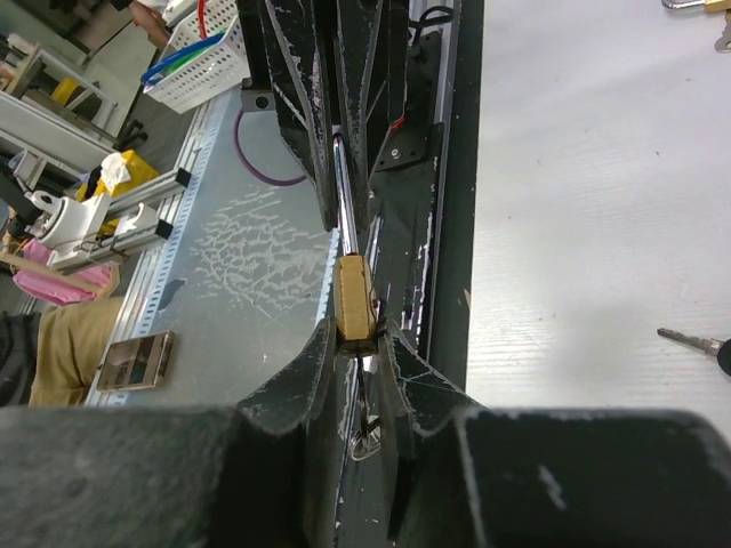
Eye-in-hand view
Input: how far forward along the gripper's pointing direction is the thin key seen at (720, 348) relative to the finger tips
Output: approximately 49 mm
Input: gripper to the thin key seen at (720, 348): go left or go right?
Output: right
